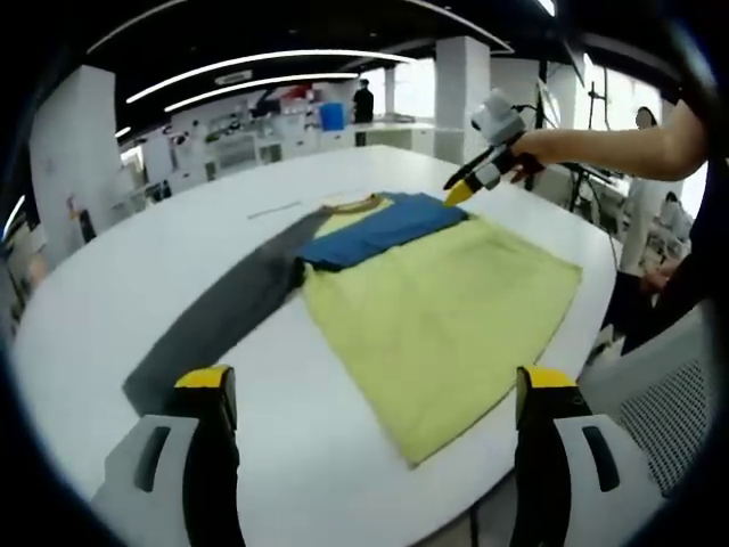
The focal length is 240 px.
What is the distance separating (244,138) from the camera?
175.4 centimetres

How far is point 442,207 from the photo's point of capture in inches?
17.97

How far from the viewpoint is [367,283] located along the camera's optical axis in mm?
285

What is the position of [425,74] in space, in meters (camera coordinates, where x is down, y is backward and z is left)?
(-4.469, -4.189, -1.177)

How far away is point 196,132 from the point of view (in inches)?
163.47

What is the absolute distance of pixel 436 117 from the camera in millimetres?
3988

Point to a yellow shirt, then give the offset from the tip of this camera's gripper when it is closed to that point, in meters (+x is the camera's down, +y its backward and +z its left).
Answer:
(444, 319), offset (0.003, -0.114, -0.075)

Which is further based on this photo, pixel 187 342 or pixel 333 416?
pixel 187 342

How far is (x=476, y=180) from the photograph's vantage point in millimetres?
330

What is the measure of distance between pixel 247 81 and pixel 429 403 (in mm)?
7103

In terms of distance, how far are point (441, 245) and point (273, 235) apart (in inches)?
10.93

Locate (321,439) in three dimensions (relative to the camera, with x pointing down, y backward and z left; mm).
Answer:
(127, -144, 39)

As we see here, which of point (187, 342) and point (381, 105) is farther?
point (381, 105)

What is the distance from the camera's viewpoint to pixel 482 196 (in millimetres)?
538

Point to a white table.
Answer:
(376, 479)

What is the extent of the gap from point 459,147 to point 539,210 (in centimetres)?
391.0

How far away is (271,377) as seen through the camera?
0.607 ft

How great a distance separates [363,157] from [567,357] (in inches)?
36.78
